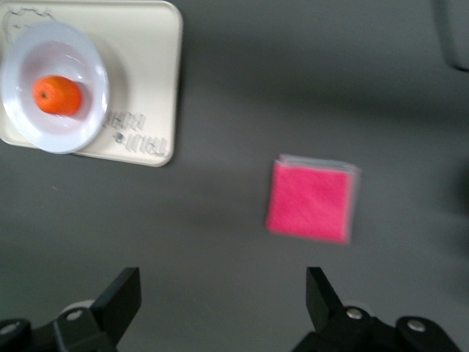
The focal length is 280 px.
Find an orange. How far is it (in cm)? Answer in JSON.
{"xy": [56, 96], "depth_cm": 46.5}
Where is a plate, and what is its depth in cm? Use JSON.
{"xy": [88, 124], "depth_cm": 51.5}
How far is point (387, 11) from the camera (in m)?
0.39
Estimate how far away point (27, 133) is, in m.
0.53
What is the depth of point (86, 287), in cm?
57.9
